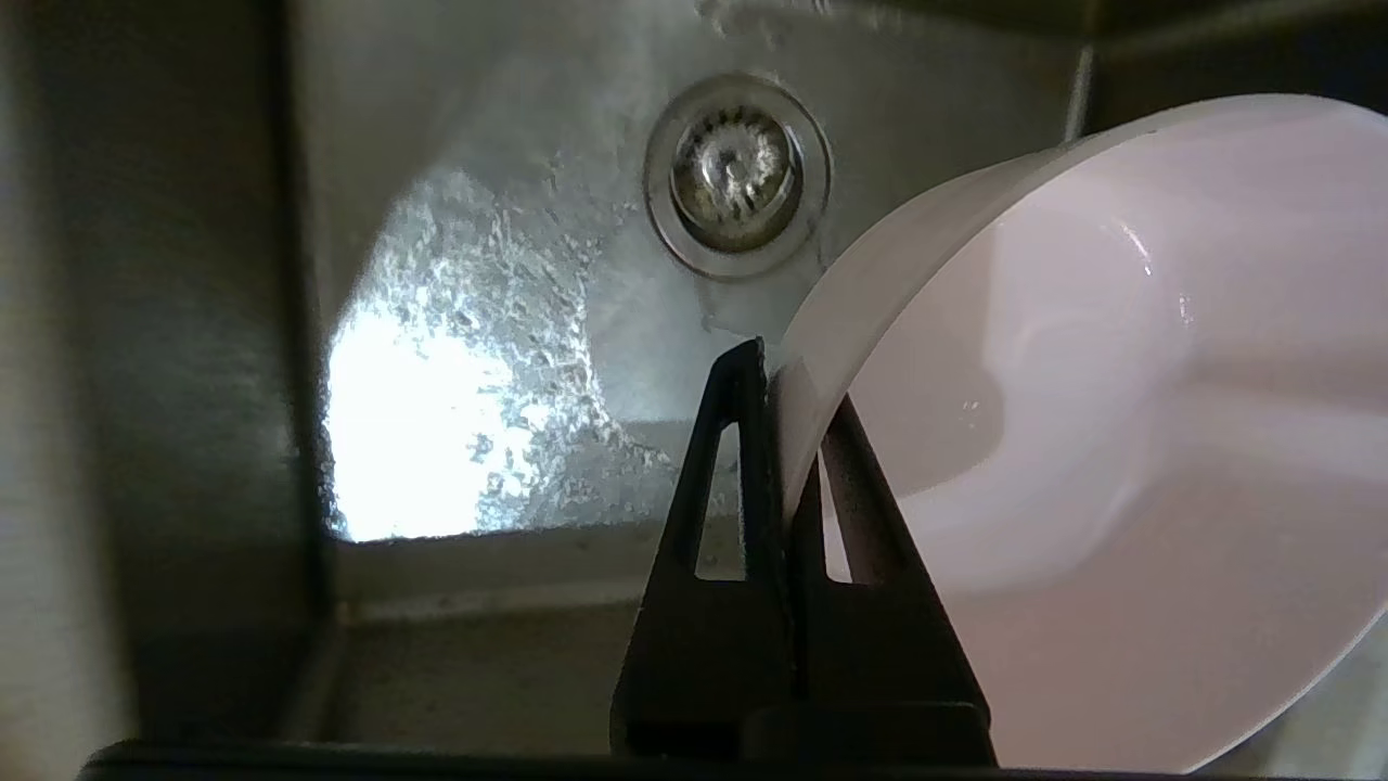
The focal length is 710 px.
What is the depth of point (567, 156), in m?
0.393
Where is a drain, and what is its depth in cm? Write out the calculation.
Position in the image: (734, 155)
Opposite edges: (736, 75), (736, 278)
Size in the image = 278 - 75 = 203 px
Physical size ≈ 11.8 cm
Depth = focal length · physical size / size in the image = 710 · 11.8 / 203 = 41.3 cm
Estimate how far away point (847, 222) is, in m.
0.458
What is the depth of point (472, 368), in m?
0.405
